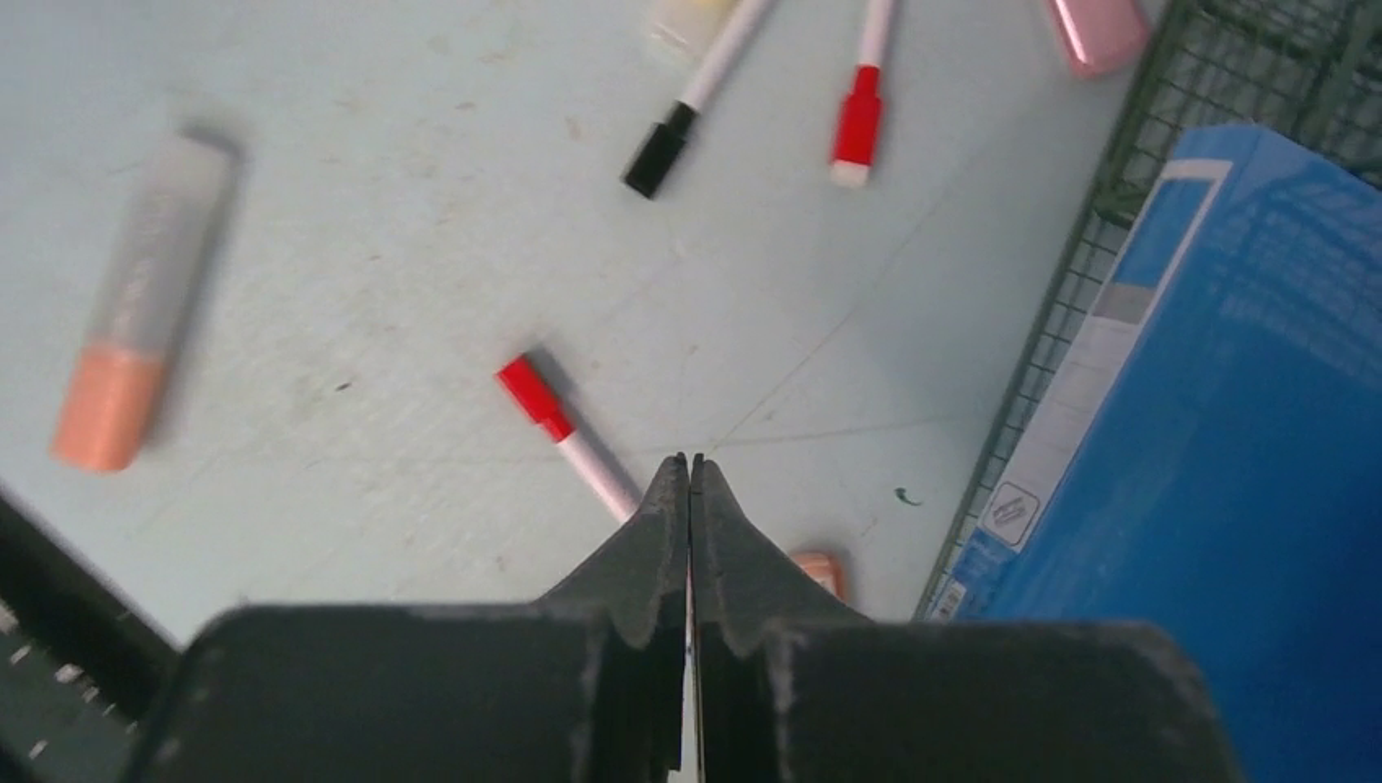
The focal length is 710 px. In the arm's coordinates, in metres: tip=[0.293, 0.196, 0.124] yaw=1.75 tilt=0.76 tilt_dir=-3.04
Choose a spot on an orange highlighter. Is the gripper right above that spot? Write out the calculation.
Orange highlighter: pixel (140, 305)
Going straight down, the gripper lands at: (668, 393)
Offset right in the picture: about -0.178 m
Offset up in the picture: about 0.034 m
Picture right, in the arm's axes = (cos(yaw), sin(yaw)) = (cos(1.75), sin(1.75)) = (-0.178, 0.984)
Picture up, in the arm's axes = (-sin(yaw), cos(yaw)) = (-0.984, -0.178)
Move = offset right * picture right + offset up * picture up = -0.178 * (-0.178, 0.984) + 0.034 * (-0.984, -0.178) = (-0.002, -0.181) m
Target = tip + move = (0.293, 0.196) + (-0.002, -0.181) = (0.291, 0.015) m
Length of the move = sqrt((-0.002)^2 + (-0.181)^2) = 0.181 m
Lined up (within 0.02 m)? 0.181 >= 0.02, so no
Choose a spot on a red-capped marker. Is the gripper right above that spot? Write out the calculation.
Red-capped marker: pixel (520, 379)
Going straight down, the gripper lands at: (668, 393)
Offset right in the picture: about -0.053 m
Offset up in the picture: about 0.007 m
Picture right, in the arm's axes = (cos(yaw), sin(yaw)) = (cos(1.75), sin(1.75)) = (-0.178, 0.984)
Picture up, in the arm's axes = (-sin(yaw), cos(yaw)) = (-0.984, -0.178)
Move = offset right * picture right + offset up * picture up = -0.053 * (-0.178, 0.984) + 0.007 * (-0.984, -0.178) = (0.003, -0.053) m
Target = tip + move = (0.293, 0.196) + (0.003, -0.053) = (0.296, 0.143) m
Length of the move = sqrt(0.003^2 + (-0.053)^2) = 0.053 m
Lined up (within 0.02 m)? 0.053 >= 0.02, so no
